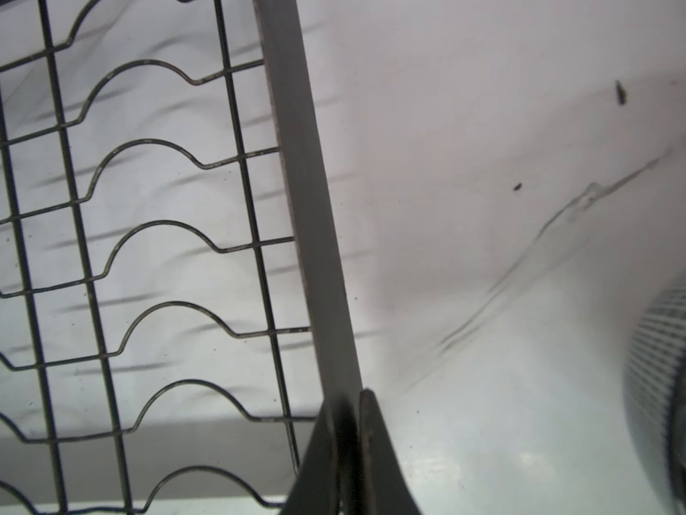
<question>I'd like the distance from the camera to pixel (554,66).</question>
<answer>4.8 in</answer>
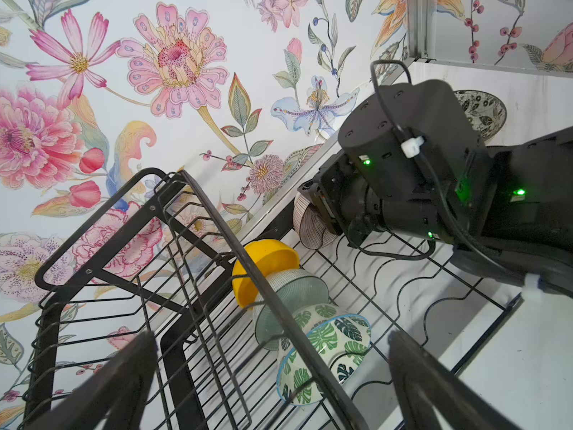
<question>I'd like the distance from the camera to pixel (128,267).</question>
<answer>17.6 in</answer>
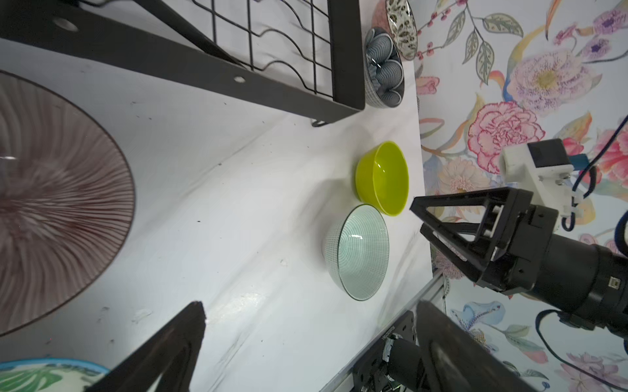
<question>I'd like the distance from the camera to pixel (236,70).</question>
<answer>6.7 in</answer>
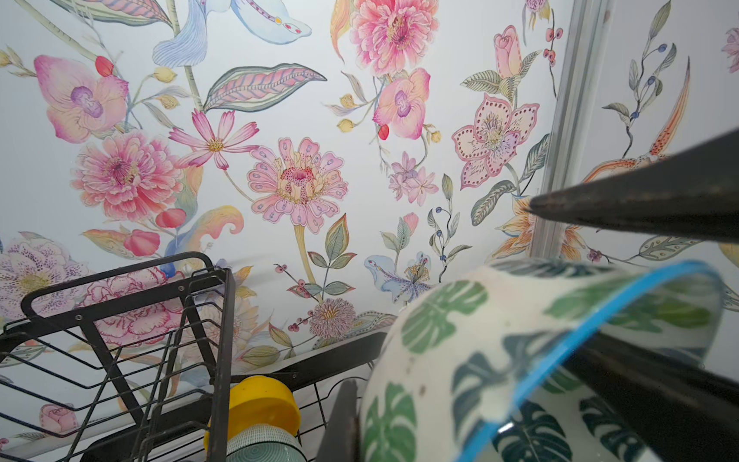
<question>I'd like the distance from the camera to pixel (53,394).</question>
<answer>17.7 in</answer>
